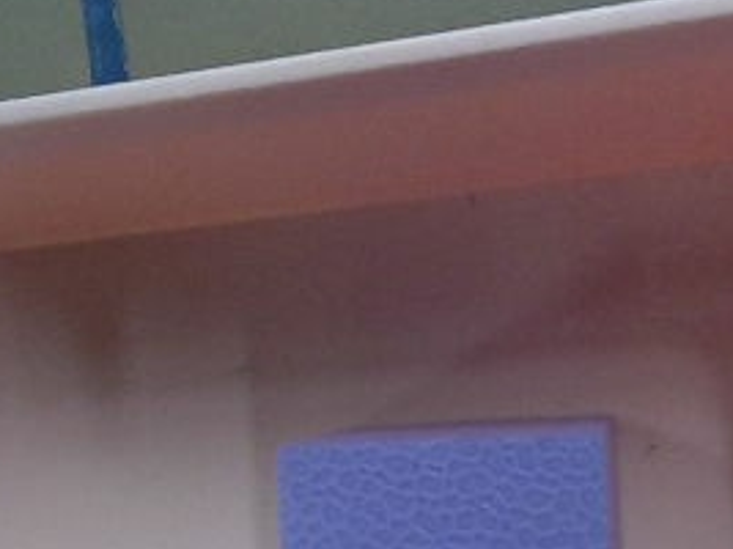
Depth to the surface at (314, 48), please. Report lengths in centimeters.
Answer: roughly 30.8 centimeters
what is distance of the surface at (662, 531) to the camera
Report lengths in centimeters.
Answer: roughly 27.9 centimeters
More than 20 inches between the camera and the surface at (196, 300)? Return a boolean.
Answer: false
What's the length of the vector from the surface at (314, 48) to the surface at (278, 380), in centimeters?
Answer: roughly 8.1 centimeters
